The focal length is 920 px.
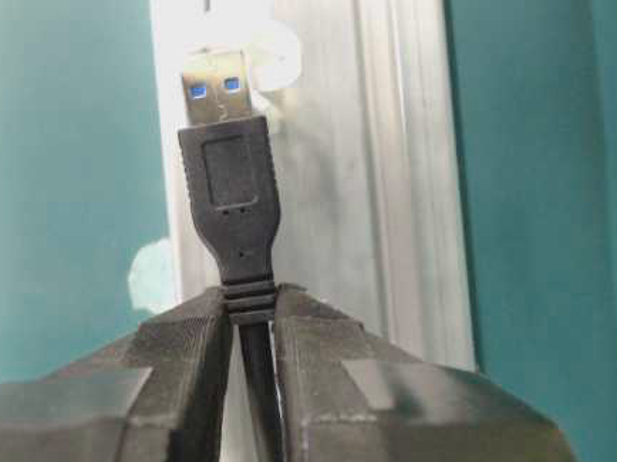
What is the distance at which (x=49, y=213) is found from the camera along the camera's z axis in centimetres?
20.7

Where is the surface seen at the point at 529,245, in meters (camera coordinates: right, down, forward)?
(0.052, 0.003, 0.219)

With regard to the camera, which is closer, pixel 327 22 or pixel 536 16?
pixel 327 22

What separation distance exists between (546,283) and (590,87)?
0.157 ft

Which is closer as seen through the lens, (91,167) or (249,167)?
(249,167)

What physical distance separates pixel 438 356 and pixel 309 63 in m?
0.066

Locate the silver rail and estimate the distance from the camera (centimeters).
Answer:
[388,185], 19.4 centimeters

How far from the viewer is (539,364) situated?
216 mm

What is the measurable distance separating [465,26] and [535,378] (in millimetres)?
84

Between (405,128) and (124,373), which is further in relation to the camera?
(405,128)

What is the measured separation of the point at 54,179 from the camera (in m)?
0.207

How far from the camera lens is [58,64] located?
0.210 m

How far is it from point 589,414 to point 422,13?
9.9 cm

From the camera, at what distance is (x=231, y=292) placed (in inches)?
6.26

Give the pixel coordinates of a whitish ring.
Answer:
[248, 49]

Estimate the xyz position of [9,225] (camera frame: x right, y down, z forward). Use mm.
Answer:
(-67, -1, 205)

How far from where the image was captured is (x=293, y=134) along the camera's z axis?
192 mm

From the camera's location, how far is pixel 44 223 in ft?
0.677

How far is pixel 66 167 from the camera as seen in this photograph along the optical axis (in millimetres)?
208
